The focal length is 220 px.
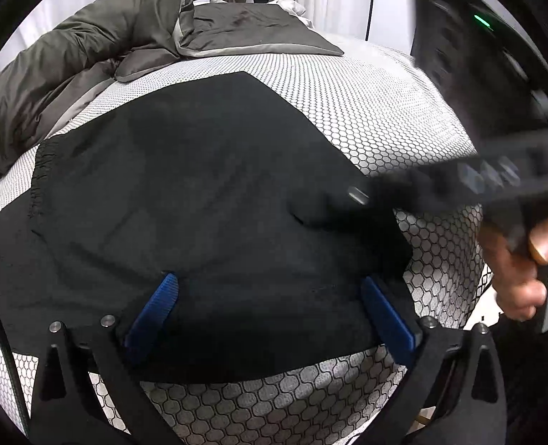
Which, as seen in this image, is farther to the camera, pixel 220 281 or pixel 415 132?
pixel 415 132

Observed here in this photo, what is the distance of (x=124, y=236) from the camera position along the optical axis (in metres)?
0.130

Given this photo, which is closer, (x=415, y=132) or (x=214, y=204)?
(x=214, y=204)

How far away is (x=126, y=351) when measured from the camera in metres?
0.050

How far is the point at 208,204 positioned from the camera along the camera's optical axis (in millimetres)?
147

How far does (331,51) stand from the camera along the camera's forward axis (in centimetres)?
47.5

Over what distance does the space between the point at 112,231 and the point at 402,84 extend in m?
0.623

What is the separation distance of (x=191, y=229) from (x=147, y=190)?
0.055 metres

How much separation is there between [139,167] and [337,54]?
630 millimetres

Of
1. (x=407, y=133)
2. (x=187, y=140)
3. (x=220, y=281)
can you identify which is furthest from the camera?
(x=407, y=133)

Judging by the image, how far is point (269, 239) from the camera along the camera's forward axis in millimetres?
135

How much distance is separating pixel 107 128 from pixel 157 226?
15.2cm

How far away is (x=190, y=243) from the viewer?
0.431 ft

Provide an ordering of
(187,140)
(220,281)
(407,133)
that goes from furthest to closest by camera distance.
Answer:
(407,133) > (187,140) > (220,281)

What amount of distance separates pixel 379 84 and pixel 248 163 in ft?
1.397

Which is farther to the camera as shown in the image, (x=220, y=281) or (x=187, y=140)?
(x=187, y=140)

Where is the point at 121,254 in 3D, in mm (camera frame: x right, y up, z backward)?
(-104, -22, -123)

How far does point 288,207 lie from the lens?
5.86 inches

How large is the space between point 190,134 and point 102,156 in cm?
9.7

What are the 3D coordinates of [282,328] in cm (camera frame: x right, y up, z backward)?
(0.5, -5.6, -10.6)

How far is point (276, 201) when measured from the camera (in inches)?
5.95

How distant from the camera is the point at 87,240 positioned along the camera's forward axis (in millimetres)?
122

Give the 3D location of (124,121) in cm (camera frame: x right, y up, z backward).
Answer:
(-16.3, 11.1, -18.0)
